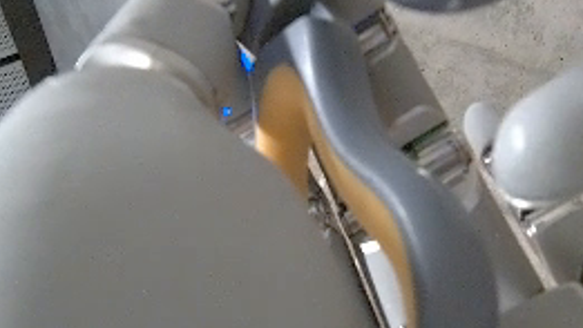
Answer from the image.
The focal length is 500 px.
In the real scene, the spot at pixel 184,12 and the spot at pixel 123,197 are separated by 45 mm, point to point.
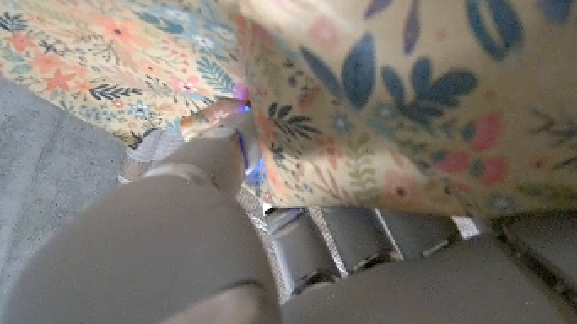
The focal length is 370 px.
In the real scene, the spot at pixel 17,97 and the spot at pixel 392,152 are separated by 944 mm, point to point.
